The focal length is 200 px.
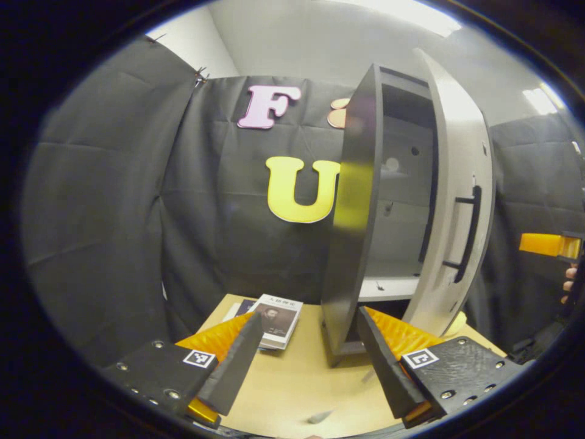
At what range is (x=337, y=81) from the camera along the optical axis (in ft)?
2.86

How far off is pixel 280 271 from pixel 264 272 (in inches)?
2.96

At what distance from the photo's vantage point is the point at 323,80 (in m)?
0.87

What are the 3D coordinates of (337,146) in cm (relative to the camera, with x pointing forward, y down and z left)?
(86.2, -40.5, -21.0)

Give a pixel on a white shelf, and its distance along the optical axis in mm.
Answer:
(390, 286), 437 mm

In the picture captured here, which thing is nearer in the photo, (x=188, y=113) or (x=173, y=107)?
(x=173, y=107)

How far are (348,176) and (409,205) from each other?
31.8cm

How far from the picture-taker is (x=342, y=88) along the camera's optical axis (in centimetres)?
86.7

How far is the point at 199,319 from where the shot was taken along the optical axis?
2.903ft

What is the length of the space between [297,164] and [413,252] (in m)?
0.67

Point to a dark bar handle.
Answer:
[473, 231]

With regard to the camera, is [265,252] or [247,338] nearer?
[247,338]

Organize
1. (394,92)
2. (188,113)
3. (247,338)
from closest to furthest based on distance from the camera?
(247,338), (394,92), (188,113)

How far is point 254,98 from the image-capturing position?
83.1 cm

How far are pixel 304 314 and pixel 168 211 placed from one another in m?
0.85

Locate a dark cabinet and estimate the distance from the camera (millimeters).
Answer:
[350,207], 485 millimeters

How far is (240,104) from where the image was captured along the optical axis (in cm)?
82.9

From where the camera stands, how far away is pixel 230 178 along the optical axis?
838mm

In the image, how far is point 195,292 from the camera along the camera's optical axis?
86.1cm

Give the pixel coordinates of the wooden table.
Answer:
(298, 384)

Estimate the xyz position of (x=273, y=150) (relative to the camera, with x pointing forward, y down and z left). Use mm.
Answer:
(851, -364, 94)
